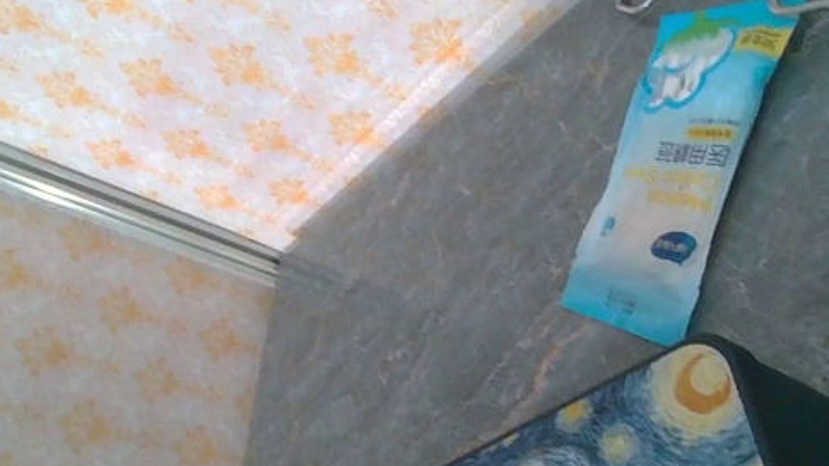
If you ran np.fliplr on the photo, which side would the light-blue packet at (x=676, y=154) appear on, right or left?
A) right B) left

B

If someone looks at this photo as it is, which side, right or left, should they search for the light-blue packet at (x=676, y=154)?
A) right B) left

A

